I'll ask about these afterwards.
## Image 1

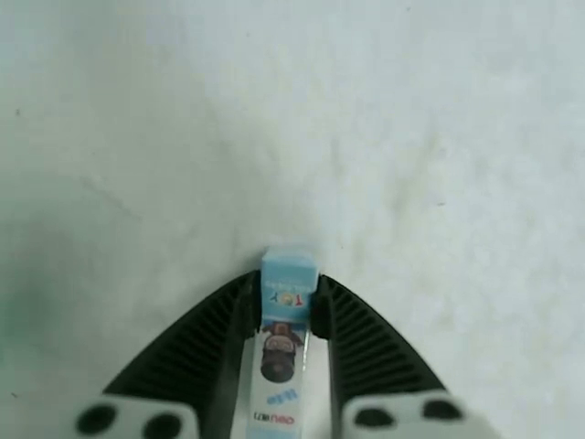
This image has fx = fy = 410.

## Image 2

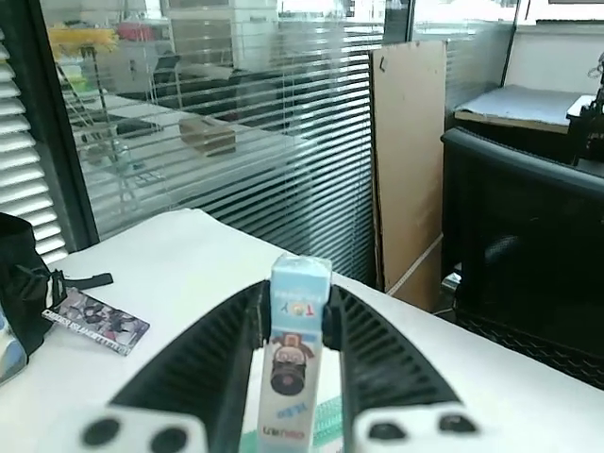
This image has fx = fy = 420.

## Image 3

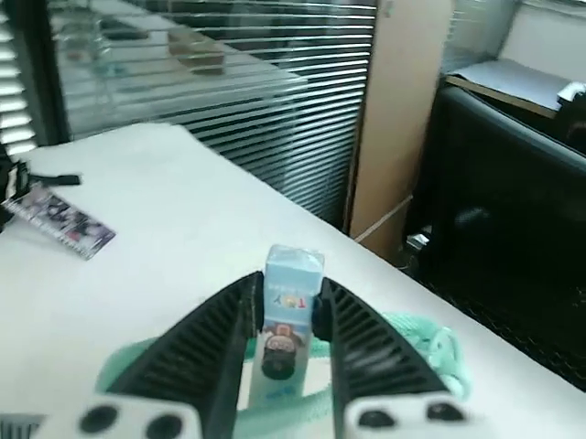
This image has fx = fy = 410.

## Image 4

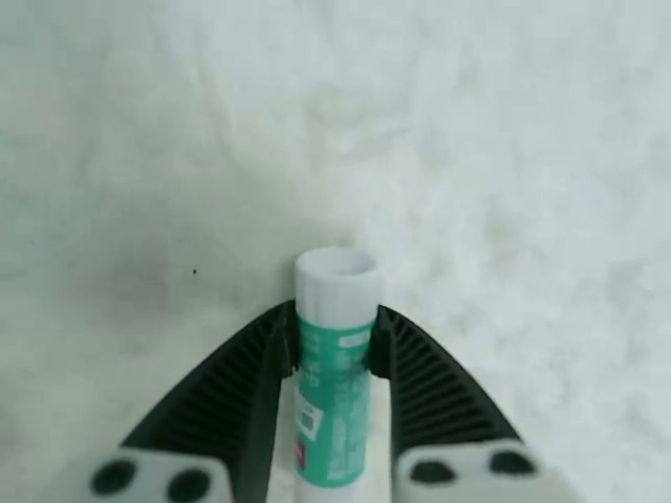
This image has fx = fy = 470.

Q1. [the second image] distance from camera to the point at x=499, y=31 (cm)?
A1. 148.3

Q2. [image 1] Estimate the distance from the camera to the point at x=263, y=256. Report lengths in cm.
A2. 12.8

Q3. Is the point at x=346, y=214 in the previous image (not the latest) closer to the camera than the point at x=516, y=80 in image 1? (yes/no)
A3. No.

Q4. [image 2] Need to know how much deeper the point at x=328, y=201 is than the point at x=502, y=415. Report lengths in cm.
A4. 67.4

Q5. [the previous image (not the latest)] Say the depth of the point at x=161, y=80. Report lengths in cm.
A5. 67.2

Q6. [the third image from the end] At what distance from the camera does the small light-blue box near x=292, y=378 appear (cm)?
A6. 13.7

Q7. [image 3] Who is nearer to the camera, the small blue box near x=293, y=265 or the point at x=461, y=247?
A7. small blue box near x=293, y=265

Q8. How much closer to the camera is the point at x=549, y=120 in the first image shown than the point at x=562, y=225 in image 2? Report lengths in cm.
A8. 32.2

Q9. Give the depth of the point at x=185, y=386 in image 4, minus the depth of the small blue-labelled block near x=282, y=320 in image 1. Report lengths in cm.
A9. -2.8

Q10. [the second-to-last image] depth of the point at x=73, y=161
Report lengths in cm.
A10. 56.5

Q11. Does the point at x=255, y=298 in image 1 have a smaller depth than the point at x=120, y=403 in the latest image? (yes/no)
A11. Yes.

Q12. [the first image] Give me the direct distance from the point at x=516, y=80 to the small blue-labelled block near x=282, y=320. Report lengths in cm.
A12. 9.9

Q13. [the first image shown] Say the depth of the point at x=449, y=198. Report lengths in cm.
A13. 12.7

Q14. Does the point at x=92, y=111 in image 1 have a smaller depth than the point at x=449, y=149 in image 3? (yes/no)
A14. Yes.

